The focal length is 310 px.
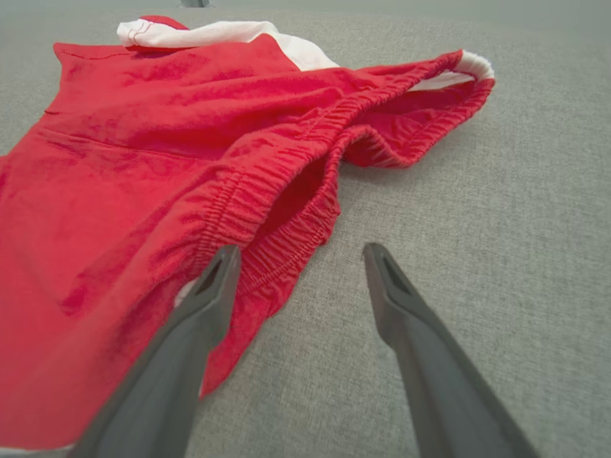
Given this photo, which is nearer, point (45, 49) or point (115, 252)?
point (115, 252)

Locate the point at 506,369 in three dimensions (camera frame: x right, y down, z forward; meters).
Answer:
(0.075, 0.053, 0.119)

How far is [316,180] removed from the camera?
13.0 cm

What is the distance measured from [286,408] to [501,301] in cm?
9.6

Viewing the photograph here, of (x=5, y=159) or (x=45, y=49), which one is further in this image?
(x=45, y=49)

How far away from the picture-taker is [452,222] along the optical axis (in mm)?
150

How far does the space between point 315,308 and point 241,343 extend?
34 mm

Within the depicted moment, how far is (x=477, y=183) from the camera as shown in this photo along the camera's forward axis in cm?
16.1

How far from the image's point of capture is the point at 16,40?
314 mm

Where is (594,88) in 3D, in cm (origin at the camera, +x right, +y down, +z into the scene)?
(18.1, -8.8, 19.7)

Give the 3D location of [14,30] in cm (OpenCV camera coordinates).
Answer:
(-33.9, -23.2, 33.4)

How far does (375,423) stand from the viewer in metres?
0.12

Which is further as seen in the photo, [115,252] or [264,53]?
[264,53]

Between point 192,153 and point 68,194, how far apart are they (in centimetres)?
7.0

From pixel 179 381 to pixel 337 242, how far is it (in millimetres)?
99

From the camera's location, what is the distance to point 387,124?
155mm

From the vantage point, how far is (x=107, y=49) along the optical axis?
234 mm

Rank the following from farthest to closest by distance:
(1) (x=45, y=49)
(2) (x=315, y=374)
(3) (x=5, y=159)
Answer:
(1) (x=45, y=49) → (3) (x=5, y=159) → (2) (x=315, y=374)

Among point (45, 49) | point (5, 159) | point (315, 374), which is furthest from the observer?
point (45, 49)

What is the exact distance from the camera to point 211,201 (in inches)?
4.26

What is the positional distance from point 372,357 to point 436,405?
0.207 feet

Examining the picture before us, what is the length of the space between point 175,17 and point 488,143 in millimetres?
304

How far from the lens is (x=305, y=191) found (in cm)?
13.1
